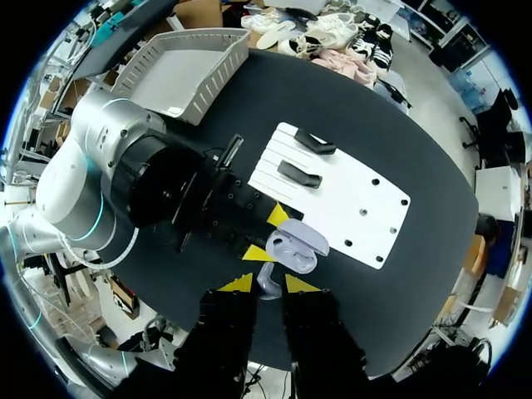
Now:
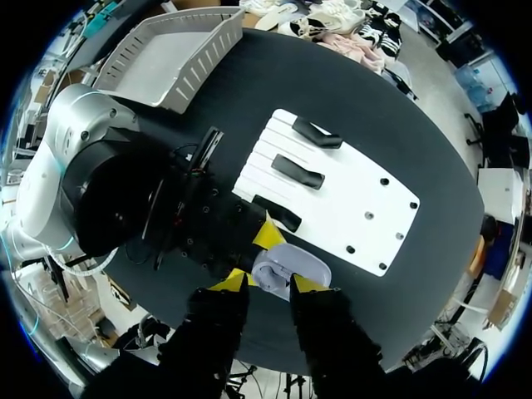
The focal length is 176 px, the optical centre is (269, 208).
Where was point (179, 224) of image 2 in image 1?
[207, 210]
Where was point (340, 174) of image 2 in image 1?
[336, 176]
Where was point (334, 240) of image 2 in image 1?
[333, 234]
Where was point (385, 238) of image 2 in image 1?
[379, 233]
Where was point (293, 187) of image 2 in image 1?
[296, 189]
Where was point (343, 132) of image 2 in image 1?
[337, 140]
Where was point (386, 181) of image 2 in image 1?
[377, 181]
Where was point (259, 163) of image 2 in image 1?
[267, 169]
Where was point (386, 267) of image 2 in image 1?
[382, 259]
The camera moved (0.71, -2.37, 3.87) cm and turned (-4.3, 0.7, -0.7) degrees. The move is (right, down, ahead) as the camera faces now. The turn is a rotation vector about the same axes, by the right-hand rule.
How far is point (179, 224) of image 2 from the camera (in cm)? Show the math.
In image 1: (207, 210)
Lens distortion: too large to triangulate
Depth ≈ 12.2 cm
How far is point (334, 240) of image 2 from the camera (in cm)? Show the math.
In image 1: (333, 234)
Lens distortion: small
Without the rotation = (333, 234) rotated by (4.3, -0.7, 0.7) degrees = (330, 221)
Parallax in y = 221 - 240 = -19 px
Pixels from centre = 221 - 208 = 13 px
Depth = (focal length × move down - pixels from centre × move ahead) / parallax = (176 × (-2.37) - 13 × 3.87) / (-19) = (-417.12 - 50.31) / (-19) = -467.43 / (-19) = 24.6 cm
